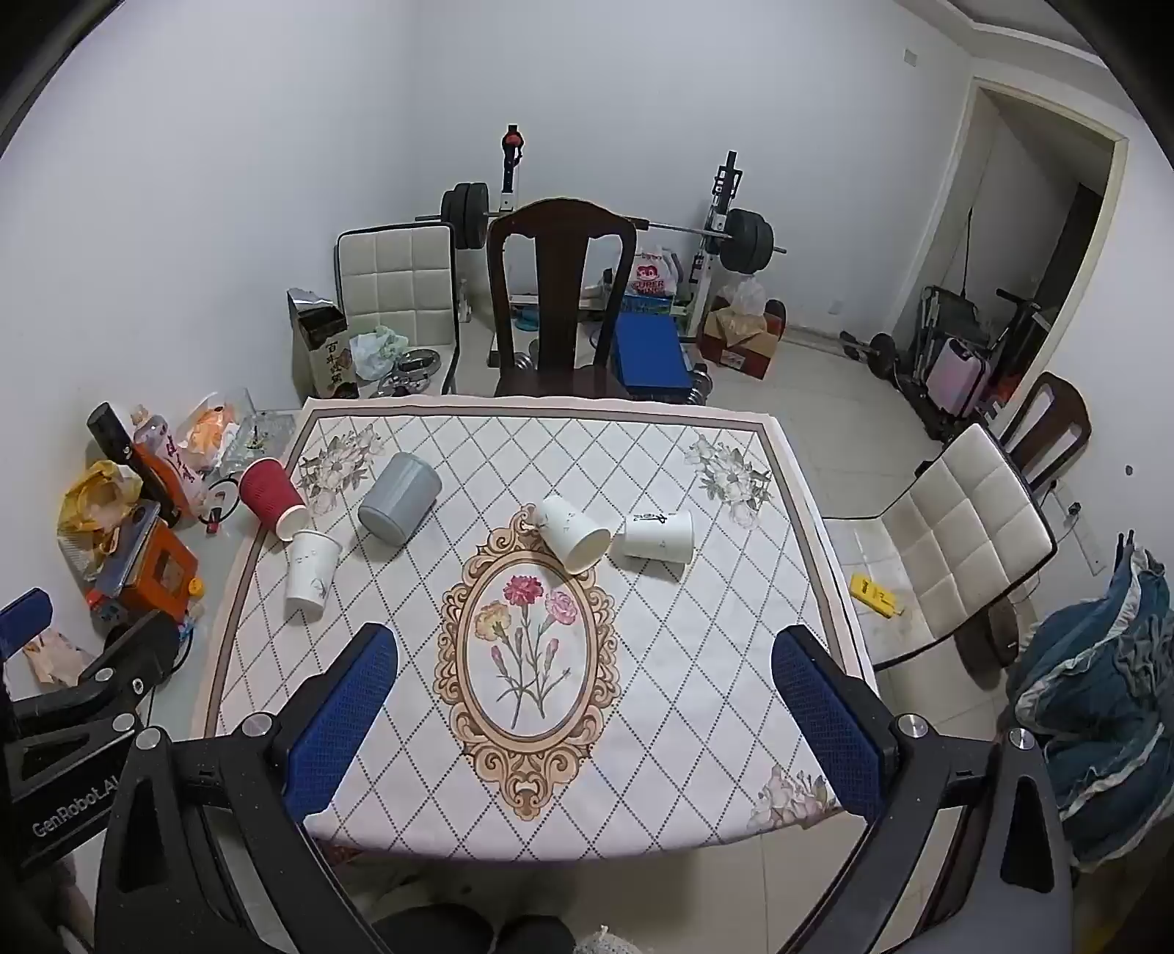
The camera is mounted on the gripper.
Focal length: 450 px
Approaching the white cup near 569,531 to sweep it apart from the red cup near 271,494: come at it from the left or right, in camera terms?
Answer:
Left
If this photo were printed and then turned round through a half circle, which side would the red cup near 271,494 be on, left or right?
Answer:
Right
